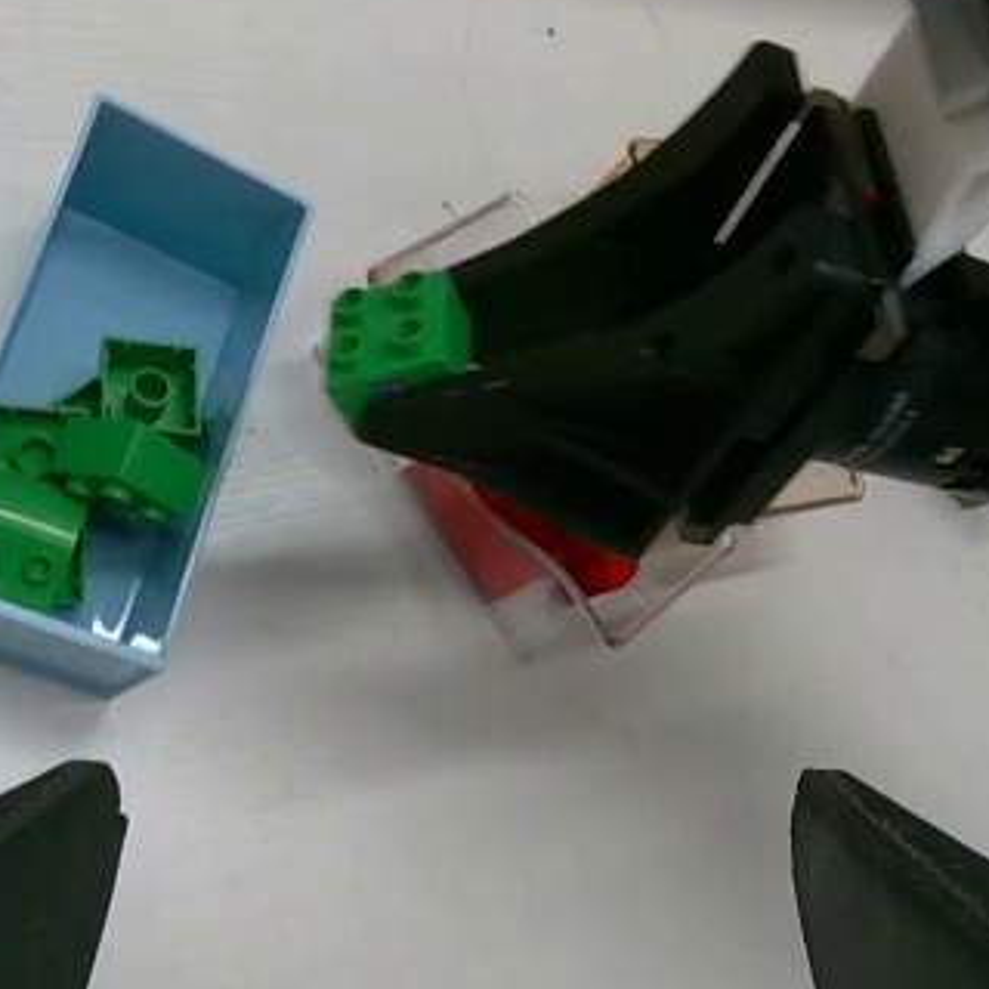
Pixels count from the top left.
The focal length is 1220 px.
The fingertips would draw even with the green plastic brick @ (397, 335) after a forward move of 16.9cm.
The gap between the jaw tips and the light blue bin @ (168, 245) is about 35.3cm.
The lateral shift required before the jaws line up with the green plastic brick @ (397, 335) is 2.0cm left.
